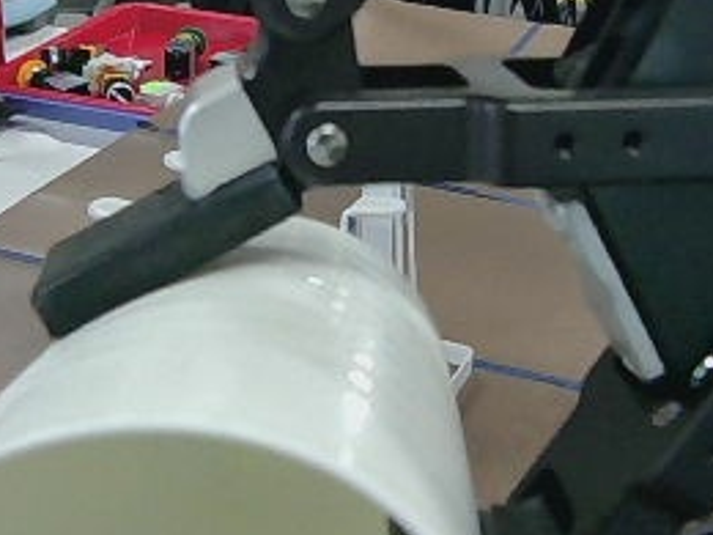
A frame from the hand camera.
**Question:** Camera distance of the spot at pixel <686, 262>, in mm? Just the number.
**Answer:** 174

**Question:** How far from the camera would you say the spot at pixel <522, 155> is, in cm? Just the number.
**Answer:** 16.4

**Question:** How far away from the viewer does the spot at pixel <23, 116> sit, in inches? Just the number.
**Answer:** 50.4

